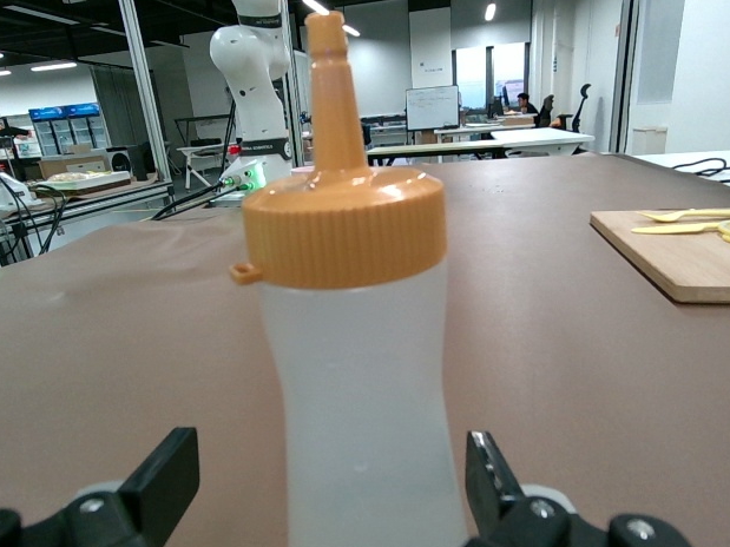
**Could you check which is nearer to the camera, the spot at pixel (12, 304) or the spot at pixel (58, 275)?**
spot at pixel (12, 304)

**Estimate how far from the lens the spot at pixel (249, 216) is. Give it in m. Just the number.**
0.107

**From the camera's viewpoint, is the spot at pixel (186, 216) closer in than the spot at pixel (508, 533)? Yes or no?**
No

